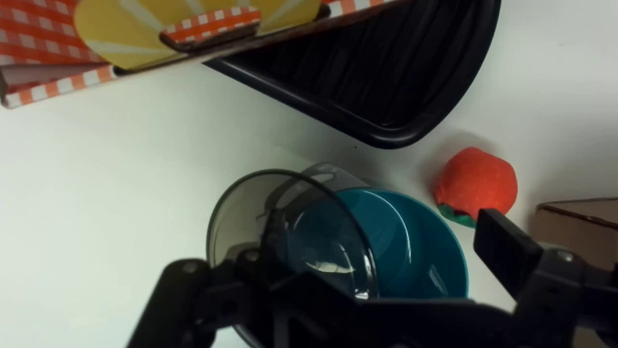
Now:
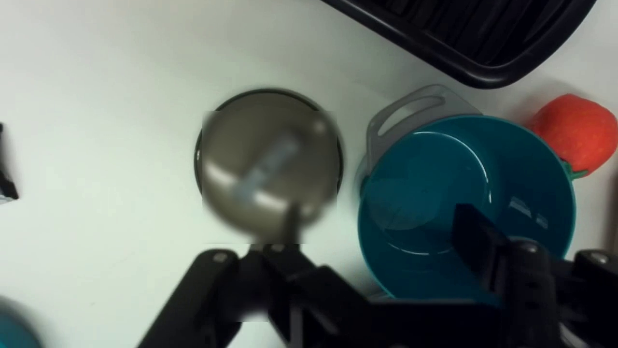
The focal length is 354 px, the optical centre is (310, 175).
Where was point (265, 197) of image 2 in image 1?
hidden
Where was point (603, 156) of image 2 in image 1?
[502, 208]
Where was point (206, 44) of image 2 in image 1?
[123, 118]
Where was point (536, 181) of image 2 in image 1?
[438, 240]
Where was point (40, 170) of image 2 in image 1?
out of view
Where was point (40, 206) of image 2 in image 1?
out of view
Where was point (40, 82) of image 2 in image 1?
out of view
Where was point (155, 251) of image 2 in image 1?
[88, 325]
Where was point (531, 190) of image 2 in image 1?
[437, 247]
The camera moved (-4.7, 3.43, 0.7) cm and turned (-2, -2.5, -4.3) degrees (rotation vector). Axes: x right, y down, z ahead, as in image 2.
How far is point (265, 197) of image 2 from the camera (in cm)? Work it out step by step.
Match in image 1: hidden, so can't triangulate
Estimated depth ≈ 27.1 cm
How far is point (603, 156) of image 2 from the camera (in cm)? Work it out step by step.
Match in image 1: (502, 208)
Lens distortion: small
With the camera's turn undone = (502, 208) rotated by (2, 2.5, 4.3) degrees = (519, 211)
Shift in x = 519 - 603 = -84 px
Pixels from centre = 519 - 310 = 209 px
Depth = (focal length · move right - pixels from centre · move ahead) / shift = (354 · (-4.7) - 209 · 0.7) / (-84) = (-1663.8 - 146.3) / (-84) = -1810.1 / (-84) = 21.5 cm
